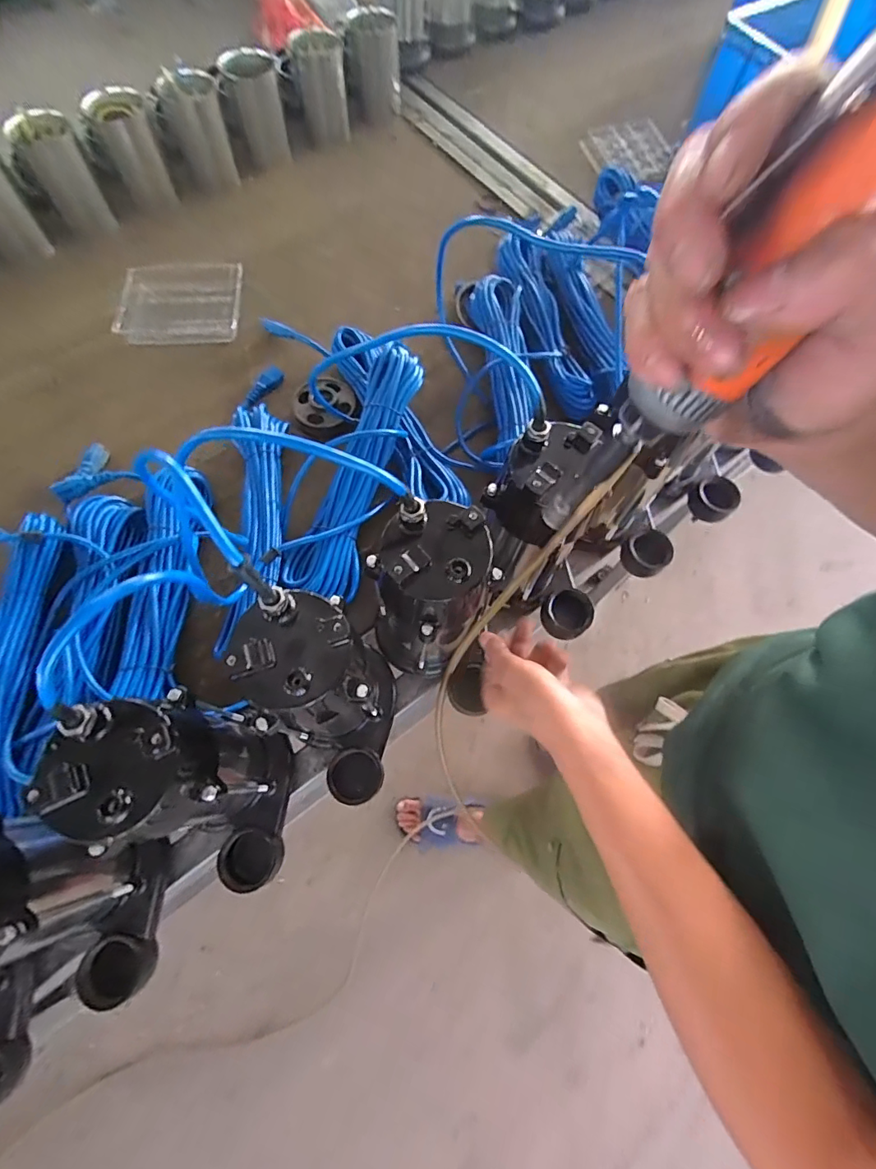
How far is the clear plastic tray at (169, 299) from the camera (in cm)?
76.0
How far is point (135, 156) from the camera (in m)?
0.780
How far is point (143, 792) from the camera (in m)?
0.339
